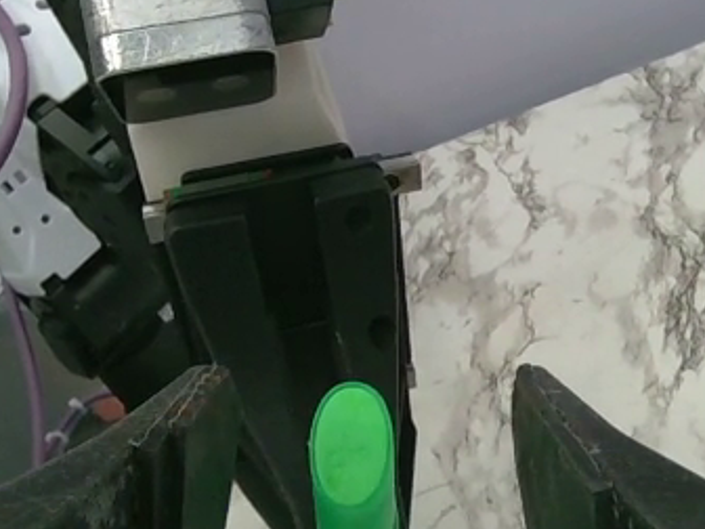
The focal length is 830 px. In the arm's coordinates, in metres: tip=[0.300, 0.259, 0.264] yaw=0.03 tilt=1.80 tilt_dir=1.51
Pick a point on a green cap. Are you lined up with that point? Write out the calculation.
Green cap: at (351, 448)
Spot straight below the gripper: (395, 424)
Gap right in the image ≈ -0.009 m
Gap up in the image ≈ -0.002 m
Image right, in the arm's axes = (cos(yaw), sin(yaw)) = (cos(0.03), sin(0.03)) = (1.000, 0.030)
Image up, in the arm's axes = (-sin(yaw), cos(yaw)) = (-0.030, 1.000)
Move = gap right × image right + gap up × image up = -0.009 × (1.000, 0.030) + (-0.002) × (-0.030, 1.000) = (-0.009, -0.002) m
Target = tip + move = (0.300, 0.259) + (-0.009, -0.002) = (0.291, 0.257) m
Distance to move = √((-0.009)² + (-0.002)²) = 0.009 m
Lined up (within 0.02 m)? 0.009 < 0.02, so yes
